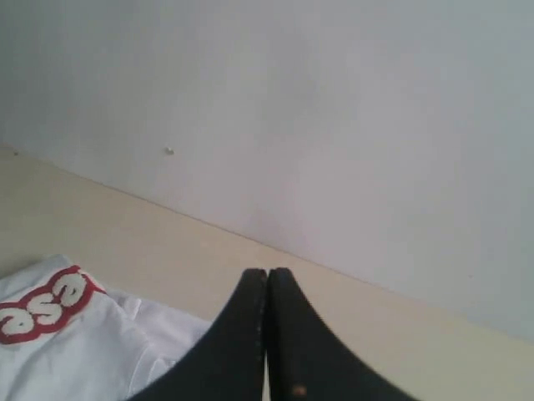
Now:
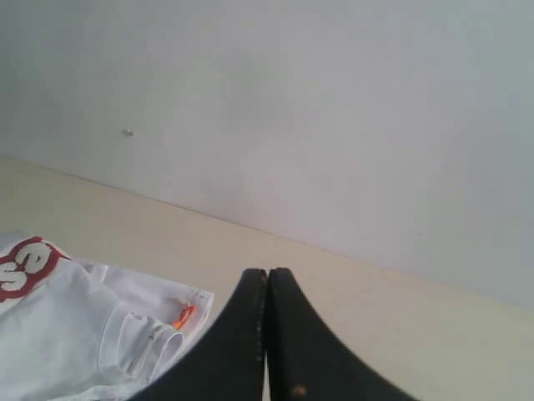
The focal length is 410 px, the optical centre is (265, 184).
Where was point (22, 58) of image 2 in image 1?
[70, 75]
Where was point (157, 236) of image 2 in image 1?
[192, 261]
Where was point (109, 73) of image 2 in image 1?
[152, 93]
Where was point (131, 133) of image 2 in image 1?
[172, 152]
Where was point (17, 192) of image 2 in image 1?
[62, 207]
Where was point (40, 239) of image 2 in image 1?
[77, 269]
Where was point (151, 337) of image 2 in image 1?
hidden
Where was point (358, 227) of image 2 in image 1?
[403, 265]
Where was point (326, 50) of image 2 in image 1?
[376, 80]
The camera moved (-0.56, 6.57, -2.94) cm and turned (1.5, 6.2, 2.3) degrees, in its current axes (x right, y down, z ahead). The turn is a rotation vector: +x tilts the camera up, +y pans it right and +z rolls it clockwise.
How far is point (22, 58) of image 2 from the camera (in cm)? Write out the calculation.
In image 1: (70, 75)
Lens distortion: small
Without the rotation = (70, 75) rotated by (-1.5, -6.2, -2.3) degrees = (10, 89)
Disparity in y = 89 - 58 = 31 px
Pixels from centre = 89 - 184 = -95 px
Depth = (focal length × move down - pixels from centre × move ahead) / disparity = (410 × 6.57 - (-95) × (-2.94)) / 31 = (2693.7 - 279.3) / 31 = 2414.4 / 31 = 77.9 cm
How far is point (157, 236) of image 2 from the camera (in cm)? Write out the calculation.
In image 1: (192, 261)
Lens distortion: small
Without the rotation = (192, 261) rotated by (-1.5, -6.2, -2.3) degrees = (148, 278)
Disparity in y = 278 - 236 = 42 px
Pixels from centre = 278 - 184 = 94 px
Depth = (focal length × move down - pixels from centre × move ahead) / disparity = (410 × 6.57 - 94 × (-2.94)) / 42 = (2693.7 - (-276.36)) / 42 = 2970.06 / 42 = 70.7 cm
